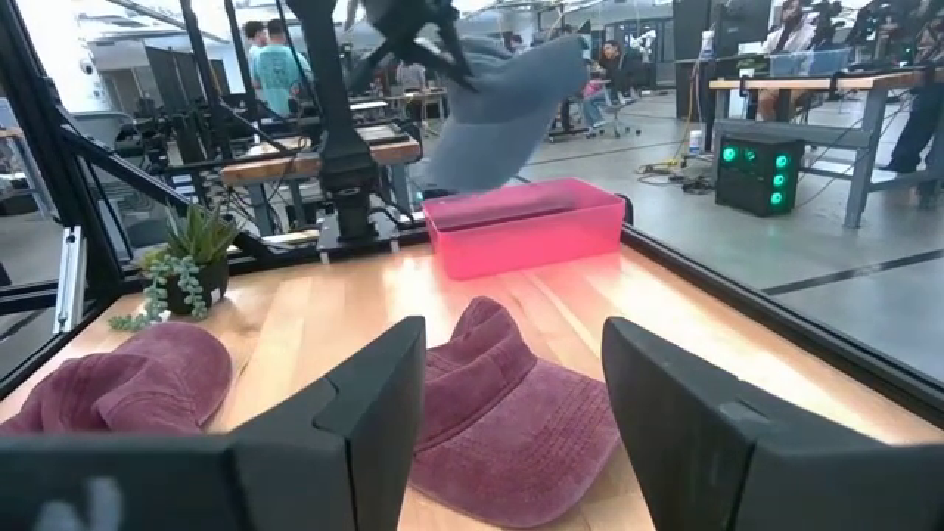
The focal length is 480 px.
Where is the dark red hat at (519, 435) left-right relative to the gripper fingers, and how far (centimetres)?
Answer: Right by 2.0 cm
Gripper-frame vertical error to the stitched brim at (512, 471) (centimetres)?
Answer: Down by 15.7 cm
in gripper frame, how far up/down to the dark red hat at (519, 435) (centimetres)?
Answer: Down by 14.5 cm
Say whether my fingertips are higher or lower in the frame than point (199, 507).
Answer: Higher
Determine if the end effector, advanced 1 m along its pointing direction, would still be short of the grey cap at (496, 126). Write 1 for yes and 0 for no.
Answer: 0
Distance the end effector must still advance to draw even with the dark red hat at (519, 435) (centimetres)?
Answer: 14.4 cm
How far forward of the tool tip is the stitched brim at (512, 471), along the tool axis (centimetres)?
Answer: 12.7 cm
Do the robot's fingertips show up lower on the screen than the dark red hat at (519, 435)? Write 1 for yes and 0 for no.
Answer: 0
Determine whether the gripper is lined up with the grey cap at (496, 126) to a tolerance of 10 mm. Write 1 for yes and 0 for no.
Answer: 0
